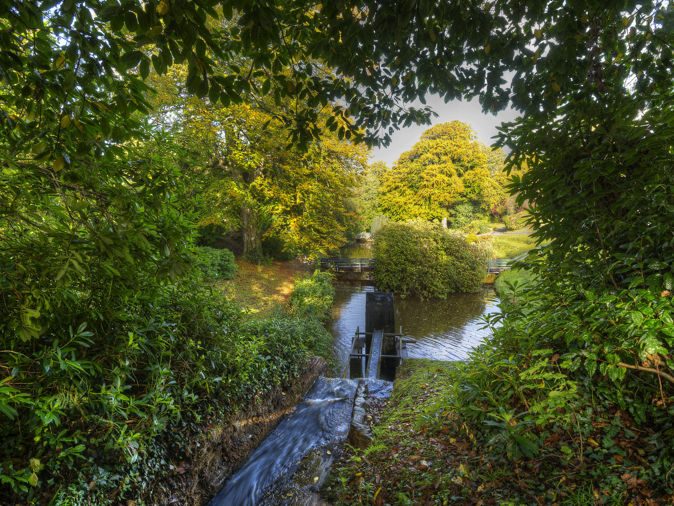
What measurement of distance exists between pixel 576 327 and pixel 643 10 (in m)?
2.40

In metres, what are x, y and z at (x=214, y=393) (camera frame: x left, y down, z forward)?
(1.35, 1.55, 3.20)

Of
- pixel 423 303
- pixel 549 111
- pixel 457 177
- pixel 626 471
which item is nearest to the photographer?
pixel 626 471

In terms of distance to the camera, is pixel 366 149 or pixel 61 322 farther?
pixel 366 149

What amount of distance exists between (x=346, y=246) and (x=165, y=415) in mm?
25825

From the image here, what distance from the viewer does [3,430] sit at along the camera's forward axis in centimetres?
174

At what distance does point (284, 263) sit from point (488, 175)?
1691cm

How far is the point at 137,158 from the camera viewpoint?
7.37 ft

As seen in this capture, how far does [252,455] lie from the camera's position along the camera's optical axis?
3.45 metres

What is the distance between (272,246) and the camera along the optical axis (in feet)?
59.1

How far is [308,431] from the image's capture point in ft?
12.4

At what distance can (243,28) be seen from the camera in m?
1.87

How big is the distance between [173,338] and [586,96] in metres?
3.95

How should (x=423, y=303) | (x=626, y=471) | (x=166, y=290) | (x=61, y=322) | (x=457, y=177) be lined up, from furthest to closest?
(x=457, y=177), (x=423, y=303), (x=166, y=290), (x=61, y=322), (x=626, y=471)

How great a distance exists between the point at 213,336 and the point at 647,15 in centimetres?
489

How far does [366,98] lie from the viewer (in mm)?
3227

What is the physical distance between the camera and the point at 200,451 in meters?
2.86

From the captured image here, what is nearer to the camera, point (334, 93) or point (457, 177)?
point (334, 93)

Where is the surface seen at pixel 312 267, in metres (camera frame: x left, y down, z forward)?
(1.51, 0.92, 18.17)

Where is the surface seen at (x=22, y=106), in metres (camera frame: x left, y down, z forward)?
(1.99, -0.93, 1.84)

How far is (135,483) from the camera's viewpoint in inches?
88.9

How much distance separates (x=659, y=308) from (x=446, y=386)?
2642 mm

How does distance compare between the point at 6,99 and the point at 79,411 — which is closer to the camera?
the point at 6,99
